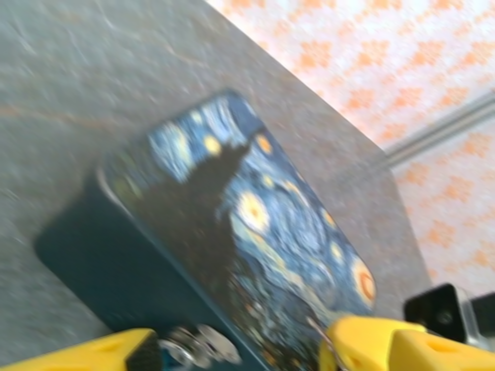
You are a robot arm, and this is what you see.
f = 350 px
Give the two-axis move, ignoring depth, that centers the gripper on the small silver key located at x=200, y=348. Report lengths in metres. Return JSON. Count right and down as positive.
{"right_m": -0.032, "down_m": 0.048}

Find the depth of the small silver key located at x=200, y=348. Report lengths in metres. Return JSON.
{"value_m": 0.155}

